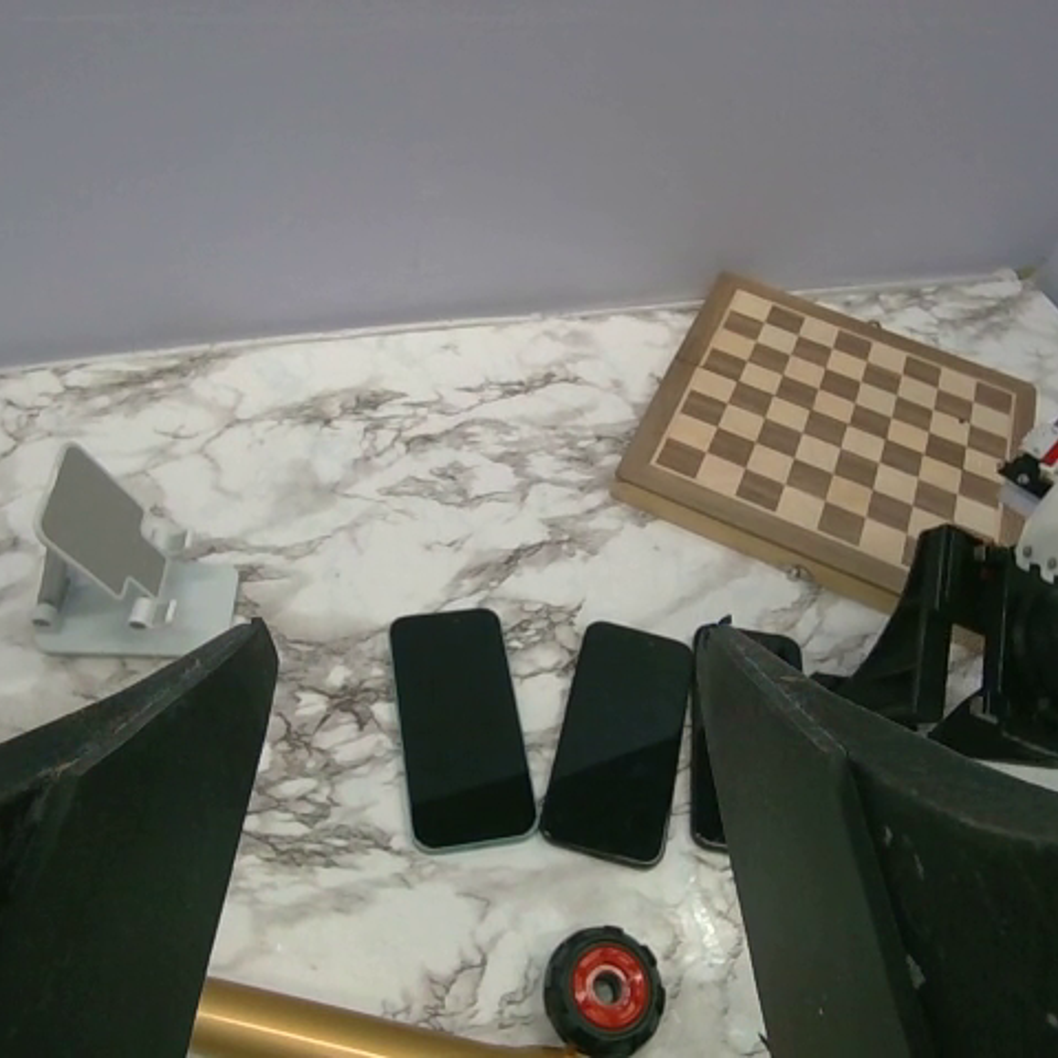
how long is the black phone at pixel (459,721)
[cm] 14.3
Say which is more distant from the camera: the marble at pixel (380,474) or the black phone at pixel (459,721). marble
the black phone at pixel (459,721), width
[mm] 68
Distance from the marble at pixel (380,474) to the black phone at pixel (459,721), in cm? 20.4
